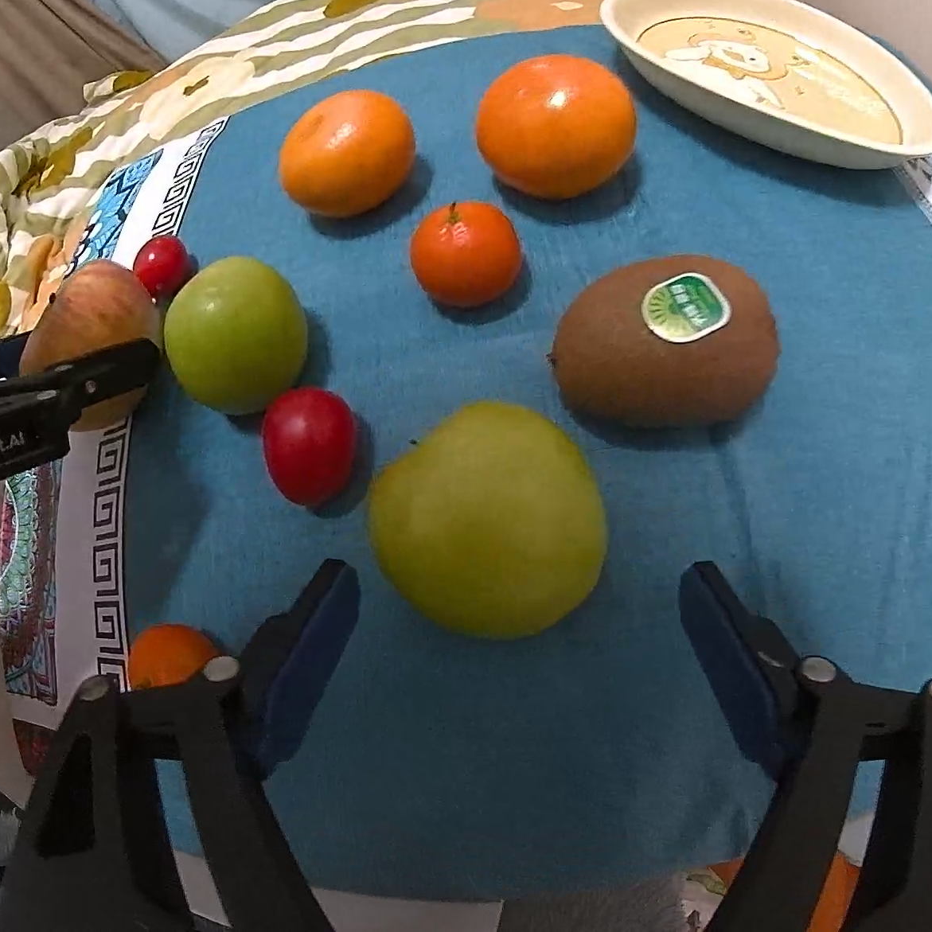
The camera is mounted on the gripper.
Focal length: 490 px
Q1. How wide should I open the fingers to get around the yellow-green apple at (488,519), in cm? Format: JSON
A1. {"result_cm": 5.1}

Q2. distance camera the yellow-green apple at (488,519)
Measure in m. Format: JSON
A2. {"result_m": 0.095}

